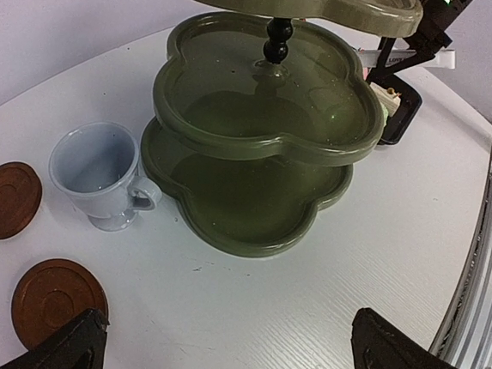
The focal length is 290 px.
1. Suppose a robot must pull the cup, not push it, so it lines up with the image centre. Which side of the cup should the gripper hold, left or right?
Right
2. What sign is the cup's horizontal offset from centre if rightward counts as positive, positive or negative?
Negative
3. The brown coaster at 56,290 sits toward which compass direction, west or east, if this photo was taken with the camera level and looking south?
East
